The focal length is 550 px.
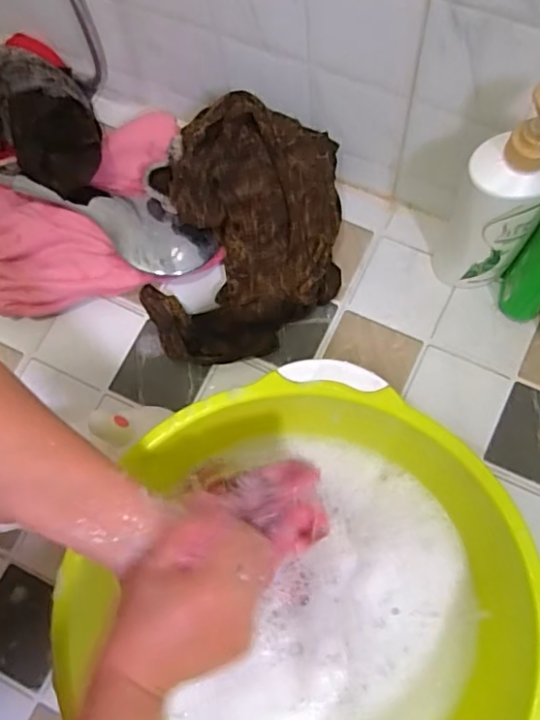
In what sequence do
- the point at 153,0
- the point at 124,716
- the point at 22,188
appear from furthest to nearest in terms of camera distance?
the point at 22,188
the point at 153,0
the point at 124,716

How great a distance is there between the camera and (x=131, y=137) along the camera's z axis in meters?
0.667

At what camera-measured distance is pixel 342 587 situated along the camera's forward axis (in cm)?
48.4

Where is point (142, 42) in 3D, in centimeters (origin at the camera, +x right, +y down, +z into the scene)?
(-13.6, -34.2, 63.8)

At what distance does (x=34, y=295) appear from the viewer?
62.9 centimetres

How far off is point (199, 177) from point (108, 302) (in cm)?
17.8

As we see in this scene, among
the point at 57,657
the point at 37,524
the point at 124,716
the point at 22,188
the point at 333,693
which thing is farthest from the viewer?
the point at 22,188

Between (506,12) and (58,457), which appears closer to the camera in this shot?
(58,457)

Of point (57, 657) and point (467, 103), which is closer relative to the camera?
point (57, 657)

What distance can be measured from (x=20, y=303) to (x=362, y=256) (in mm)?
387

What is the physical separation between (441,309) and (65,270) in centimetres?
42.1

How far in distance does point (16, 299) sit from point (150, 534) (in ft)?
1.261

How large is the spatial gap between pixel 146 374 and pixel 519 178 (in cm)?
41.9

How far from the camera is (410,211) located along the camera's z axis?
0.654 meters

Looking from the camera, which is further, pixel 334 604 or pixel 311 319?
pixel 311 319

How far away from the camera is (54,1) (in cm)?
66.2

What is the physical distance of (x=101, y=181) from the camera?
692 millimetres

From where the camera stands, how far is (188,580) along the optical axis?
329mm

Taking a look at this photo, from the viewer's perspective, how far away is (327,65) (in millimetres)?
539

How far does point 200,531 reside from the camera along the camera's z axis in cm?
35.1

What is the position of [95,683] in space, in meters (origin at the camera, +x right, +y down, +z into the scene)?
(-0.100, 0.187, 0.306)

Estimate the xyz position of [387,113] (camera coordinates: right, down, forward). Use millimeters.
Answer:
(114, -233, 549)

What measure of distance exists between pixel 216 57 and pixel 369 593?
556 mm
